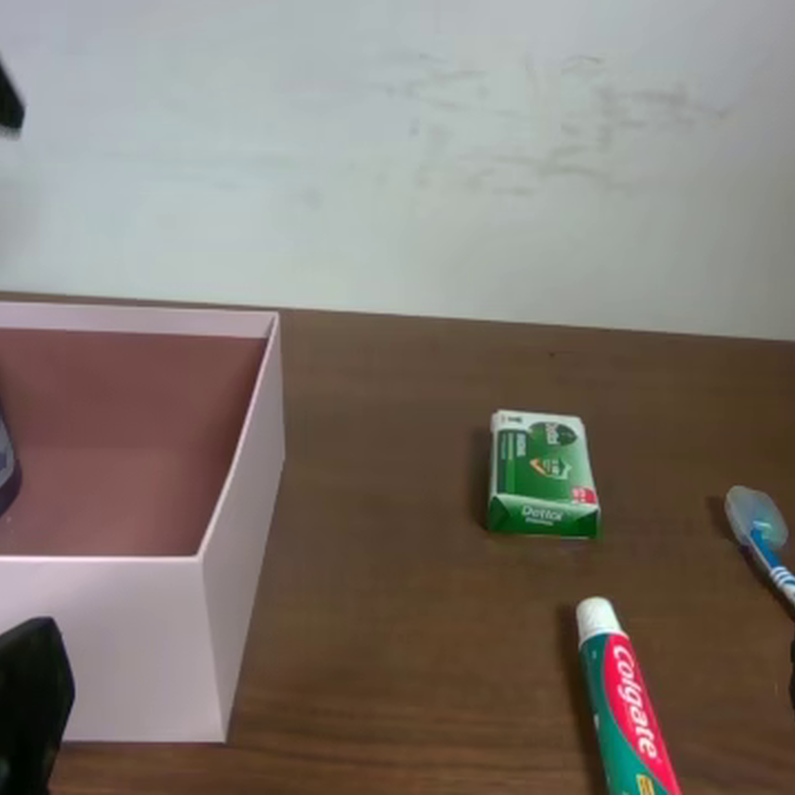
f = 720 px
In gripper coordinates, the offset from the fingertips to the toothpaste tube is 8.0 centimeters right, 14.7 centimeters down and 10.2 centimeters forward.
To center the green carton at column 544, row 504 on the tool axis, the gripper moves 6.5 centimeters right and 13.1 centimeters down.
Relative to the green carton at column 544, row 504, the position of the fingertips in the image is lower.
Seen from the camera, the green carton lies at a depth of 36.5 centimeters.
